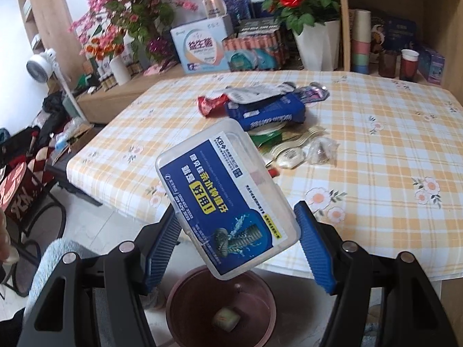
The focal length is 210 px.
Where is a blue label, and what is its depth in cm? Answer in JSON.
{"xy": [226, 197], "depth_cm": 10.3}
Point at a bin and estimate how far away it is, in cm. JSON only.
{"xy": [221, 314], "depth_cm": 50.6}
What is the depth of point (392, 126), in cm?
36.5
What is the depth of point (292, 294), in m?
0.58
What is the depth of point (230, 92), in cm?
40.8
